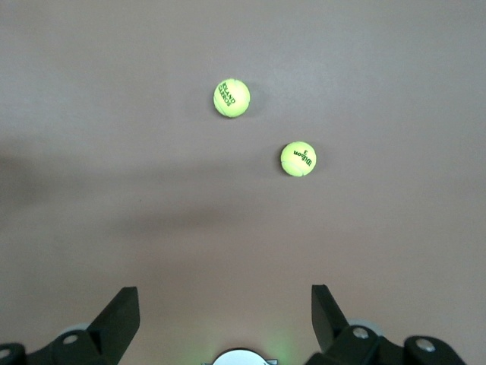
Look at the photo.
1. depth of the yellow-green tennis ball at (231, 93)
No need to be exact.
0.52 metres
